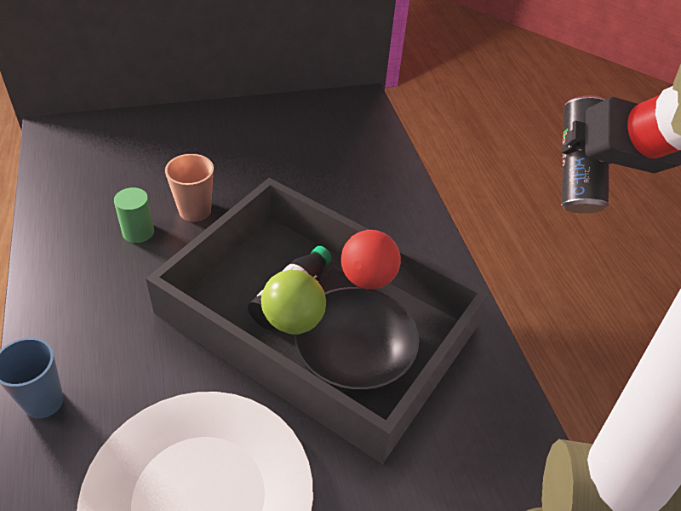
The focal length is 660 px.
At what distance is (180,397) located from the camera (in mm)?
827

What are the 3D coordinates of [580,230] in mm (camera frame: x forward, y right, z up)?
(2353, 852, 89)

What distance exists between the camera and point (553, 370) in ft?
6.362

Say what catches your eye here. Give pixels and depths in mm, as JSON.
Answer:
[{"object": "cylinder", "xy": [134, 215], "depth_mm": 981}, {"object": "bowl", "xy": [359, 341], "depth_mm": 913}, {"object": "cup", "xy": [27, 367], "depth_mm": 812}]

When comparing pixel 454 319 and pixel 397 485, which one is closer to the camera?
pixel 397 485

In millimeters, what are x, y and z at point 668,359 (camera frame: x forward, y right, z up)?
(449, 222, -70)

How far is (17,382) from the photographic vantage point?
807 mm

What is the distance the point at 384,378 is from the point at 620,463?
384mm

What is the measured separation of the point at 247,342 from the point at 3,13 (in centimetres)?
71.0

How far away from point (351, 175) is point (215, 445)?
1.781 feet

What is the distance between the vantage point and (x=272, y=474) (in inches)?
30.53

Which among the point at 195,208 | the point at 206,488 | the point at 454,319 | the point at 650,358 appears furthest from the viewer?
the point at 195,208

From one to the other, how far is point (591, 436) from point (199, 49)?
140.5 cm

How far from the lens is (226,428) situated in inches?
31.95

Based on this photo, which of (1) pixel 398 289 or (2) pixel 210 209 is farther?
(2) pixel 210 209

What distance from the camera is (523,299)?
211.9cm

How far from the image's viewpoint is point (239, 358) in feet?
2.816

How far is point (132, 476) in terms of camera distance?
76.6cm
